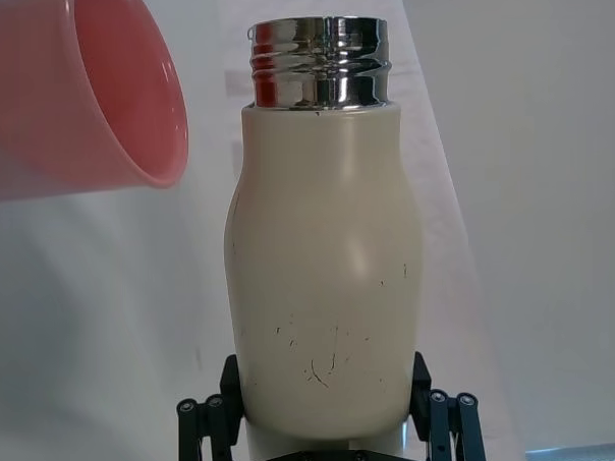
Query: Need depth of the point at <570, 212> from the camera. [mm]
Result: Approximately 628 millimetres.
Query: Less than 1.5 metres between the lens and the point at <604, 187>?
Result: Yes
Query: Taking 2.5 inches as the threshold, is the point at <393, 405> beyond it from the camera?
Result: Yes
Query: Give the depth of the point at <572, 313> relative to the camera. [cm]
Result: I'd say 62.5 centimetres.
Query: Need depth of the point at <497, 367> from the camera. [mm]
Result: Approximately 494 millimetres.
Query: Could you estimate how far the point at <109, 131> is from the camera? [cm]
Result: Close to 10.2 centimetres.
